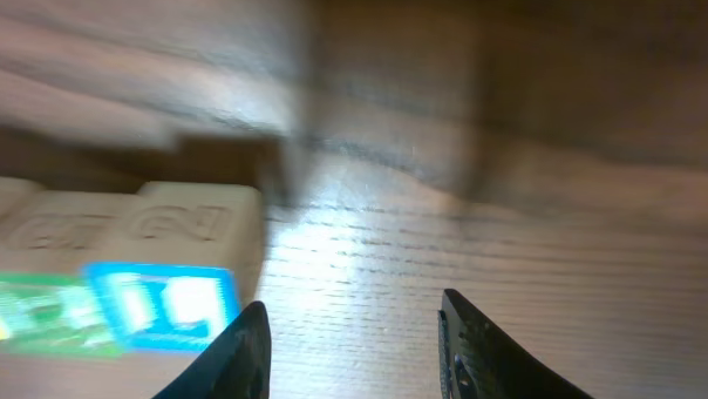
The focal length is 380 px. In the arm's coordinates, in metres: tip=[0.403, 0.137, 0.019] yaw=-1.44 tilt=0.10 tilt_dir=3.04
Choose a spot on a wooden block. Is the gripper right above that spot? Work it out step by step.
Wooden block: pixel (43, 241)
Spot straight below the gripper: (345, 255)
Offset right in the picture ~ -0.071 m
Offset up in the picture ~ 0.021 m
Picture right, in the arm's axes = (cos(yaw), sin(yaw)) = (cos(-1.44), sin(-1.44)) = (0.130, -0.991)
Picture up, in the arm's axes = (-sin(yaw), cos(yaw)) = (0.991, 0.130)
Move = offset right * picture right + offset up * picture up = -0.071 * (0.130, -0.991) + 0.021 * (0.991, 0.130) = (0.012, 0.073) m
New position = tip + move = (0.403, 0.137) + (0.012, 0.073) = (0.415, 0.210) m
Length of the move = sqrt(0.012**2 + 0.073**2) = 0.074 m
Lined up (within 0.02 m)? 0.074 >= 0.02, so no
